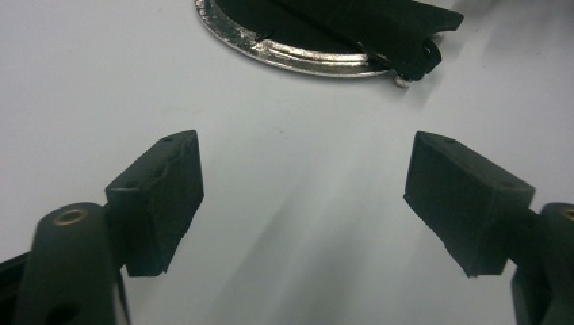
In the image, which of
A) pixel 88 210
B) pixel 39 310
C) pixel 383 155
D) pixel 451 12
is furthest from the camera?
pixel 451 12

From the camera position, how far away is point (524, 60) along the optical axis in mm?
190

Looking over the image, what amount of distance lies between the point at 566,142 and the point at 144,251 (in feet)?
0.68

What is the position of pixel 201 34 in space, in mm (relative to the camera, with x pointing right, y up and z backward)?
(-61, 91, -207)

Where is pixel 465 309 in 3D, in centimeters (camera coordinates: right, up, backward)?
(7.1, -5.9, -11.7)

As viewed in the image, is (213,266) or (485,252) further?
(213,266)

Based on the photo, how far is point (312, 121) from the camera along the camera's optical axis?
6.55 inches

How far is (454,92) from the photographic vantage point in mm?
176

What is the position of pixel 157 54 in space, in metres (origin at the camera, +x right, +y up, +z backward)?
(-0.087, 0.073, -0.197)

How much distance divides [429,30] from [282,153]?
11.9cm

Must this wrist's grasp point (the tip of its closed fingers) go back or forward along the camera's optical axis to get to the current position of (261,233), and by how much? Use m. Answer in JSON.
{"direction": "forward", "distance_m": 0.025}

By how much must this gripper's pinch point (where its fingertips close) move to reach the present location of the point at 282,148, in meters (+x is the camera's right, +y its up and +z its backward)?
(-0.007, 0.003, -0.049)

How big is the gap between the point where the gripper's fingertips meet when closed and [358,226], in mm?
51

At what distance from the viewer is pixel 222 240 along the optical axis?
0.432 feet

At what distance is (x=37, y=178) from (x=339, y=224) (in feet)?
0.51

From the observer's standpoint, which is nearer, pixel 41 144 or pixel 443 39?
pixel 41 144

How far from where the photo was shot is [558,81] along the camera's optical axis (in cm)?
17.9

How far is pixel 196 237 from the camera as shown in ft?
0.43

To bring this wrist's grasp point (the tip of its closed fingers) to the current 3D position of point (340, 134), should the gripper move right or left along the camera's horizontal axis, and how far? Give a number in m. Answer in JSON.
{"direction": "right", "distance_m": 0.025}

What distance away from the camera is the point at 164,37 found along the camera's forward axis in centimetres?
20.6

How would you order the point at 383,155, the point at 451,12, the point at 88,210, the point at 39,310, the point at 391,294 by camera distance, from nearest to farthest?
1. the point at 39,310
2. the point at 88,210
3. the point at 391,294
4. the point at 383,155
5. the point at 451,12

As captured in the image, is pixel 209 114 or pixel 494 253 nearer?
pixel 494 253

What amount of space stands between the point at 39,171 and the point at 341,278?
0.526 feet

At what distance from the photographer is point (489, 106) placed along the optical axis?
0.560 feet

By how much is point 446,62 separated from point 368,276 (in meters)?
0.15

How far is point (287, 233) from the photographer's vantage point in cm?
13.3

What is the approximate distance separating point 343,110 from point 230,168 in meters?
0.07
